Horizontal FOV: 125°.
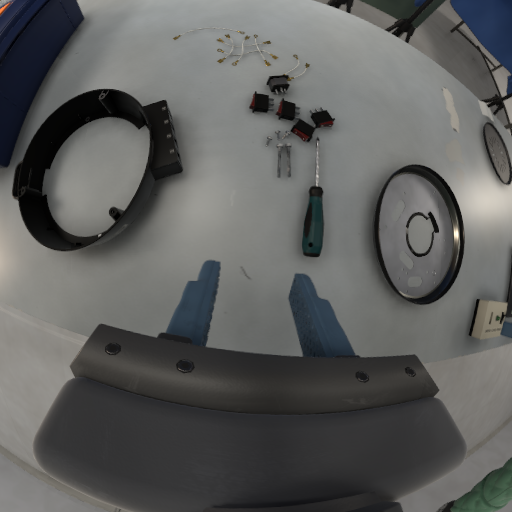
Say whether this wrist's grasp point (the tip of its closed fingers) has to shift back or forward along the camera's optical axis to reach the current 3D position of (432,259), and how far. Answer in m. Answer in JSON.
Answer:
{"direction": "forward", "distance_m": 0.194}

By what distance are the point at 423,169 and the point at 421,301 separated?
0.232 m

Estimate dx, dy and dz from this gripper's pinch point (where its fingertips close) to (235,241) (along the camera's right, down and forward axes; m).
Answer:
(-0.026, -0.034, 0.147)

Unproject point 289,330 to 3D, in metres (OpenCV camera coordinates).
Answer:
(0.046, 0.103, 0.312)

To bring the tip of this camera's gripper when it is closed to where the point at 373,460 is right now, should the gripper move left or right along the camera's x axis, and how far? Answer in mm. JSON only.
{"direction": "right", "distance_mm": 26}

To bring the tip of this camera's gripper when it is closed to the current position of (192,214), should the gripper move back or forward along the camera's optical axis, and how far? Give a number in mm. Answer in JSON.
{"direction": "forward", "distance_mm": 138}

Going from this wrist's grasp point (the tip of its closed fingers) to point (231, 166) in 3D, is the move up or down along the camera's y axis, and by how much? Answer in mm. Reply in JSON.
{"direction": "up", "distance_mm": 134}

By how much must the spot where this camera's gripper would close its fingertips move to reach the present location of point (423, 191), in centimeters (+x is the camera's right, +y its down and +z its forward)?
(30.3, -13.3, 18.8)

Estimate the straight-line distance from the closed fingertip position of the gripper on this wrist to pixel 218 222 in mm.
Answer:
162

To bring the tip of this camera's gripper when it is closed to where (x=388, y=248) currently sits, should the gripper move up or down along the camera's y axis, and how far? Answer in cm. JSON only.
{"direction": "up", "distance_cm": 2.8}

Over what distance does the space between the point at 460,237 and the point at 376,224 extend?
0.235 meters

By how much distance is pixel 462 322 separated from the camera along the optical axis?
1.212 feet

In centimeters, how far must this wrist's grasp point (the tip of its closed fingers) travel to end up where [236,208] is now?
16.7

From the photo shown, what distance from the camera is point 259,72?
0.296m

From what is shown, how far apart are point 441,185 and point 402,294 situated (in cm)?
22.5

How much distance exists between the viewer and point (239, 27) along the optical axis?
0.942 ft

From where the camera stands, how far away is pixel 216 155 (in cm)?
29.2

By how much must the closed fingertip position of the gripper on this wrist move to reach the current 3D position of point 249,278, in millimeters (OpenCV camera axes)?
(-8, 13, 150)

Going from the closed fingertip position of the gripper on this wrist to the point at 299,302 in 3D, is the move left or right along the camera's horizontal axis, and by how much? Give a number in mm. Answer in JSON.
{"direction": "right", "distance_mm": 24}

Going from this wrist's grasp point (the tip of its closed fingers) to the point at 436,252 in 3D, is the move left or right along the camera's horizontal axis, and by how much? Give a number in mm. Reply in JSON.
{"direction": "right", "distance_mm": 335}
